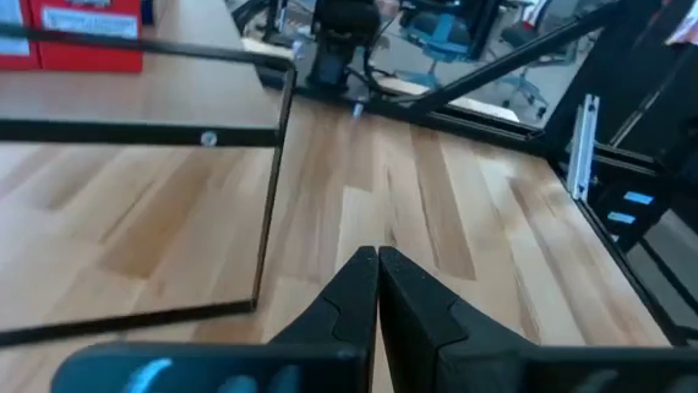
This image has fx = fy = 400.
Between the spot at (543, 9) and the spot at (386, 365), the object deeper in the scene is the spot at (543, 9).
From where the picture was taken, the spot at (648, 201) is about 65 centimetres away.
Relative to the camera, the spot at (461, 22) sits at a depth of 267 centimetres.
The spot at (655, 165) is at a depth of 67 centimetres.
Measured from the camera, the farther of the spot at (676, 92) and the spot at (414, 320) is the spot at (676, 92).
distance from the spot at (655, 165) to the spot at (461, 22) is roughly 231 centimetres
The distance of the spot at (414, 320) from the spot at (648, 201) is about 75 centimetres.
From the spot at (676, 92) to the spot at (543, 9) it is 140 centimetres.
